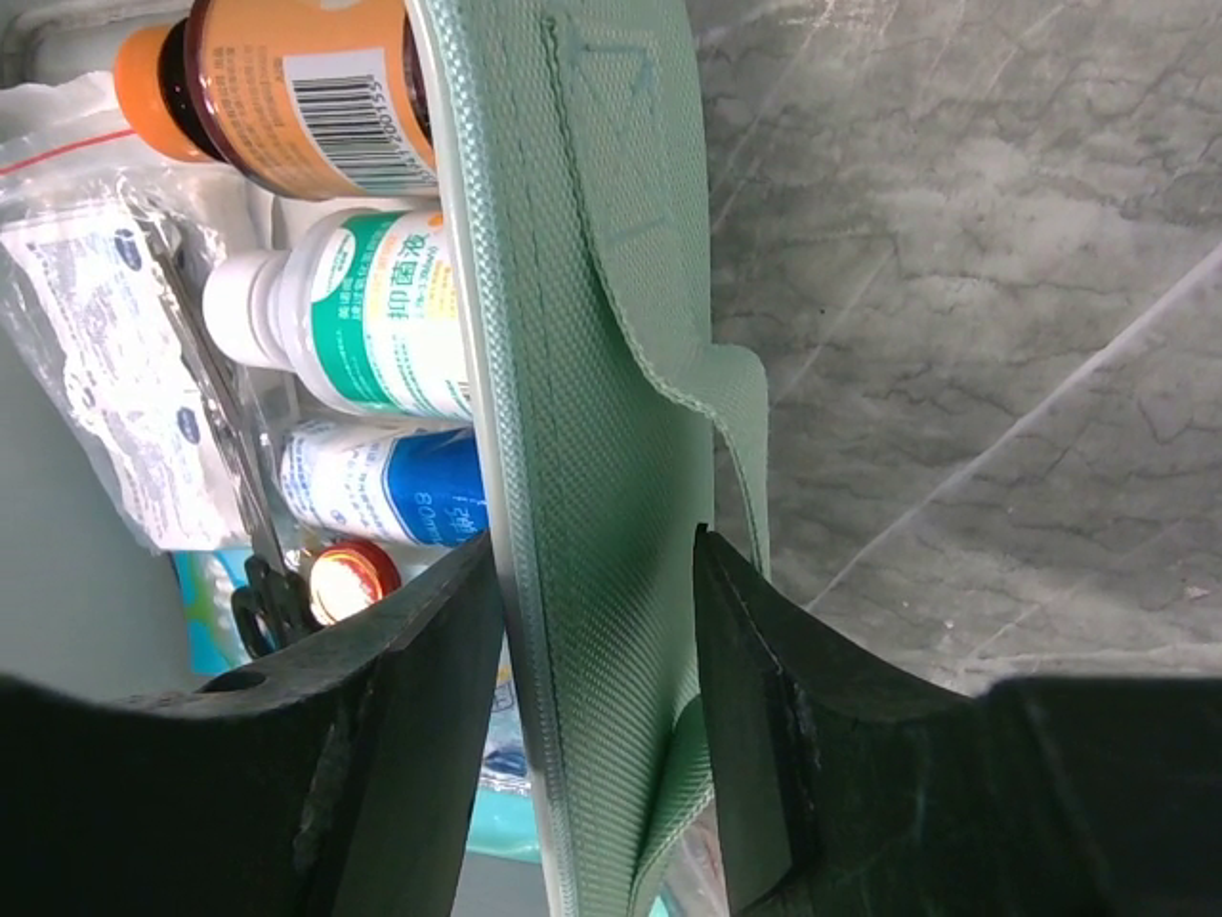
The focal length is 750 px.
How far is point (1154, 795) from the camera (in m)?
0.030
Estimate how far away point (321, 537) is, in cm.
20.5
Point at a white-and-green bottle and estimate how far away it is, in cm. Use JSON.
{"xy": [365, 316], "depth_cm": 14.5}
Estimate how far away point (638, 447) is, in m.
0.132
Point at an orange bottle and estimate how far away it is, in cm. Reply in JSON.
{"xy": [289, 86], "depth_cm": 12.8}
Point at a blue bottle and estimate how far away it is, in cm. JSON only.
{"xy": [384, 484], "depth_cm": 17.8}
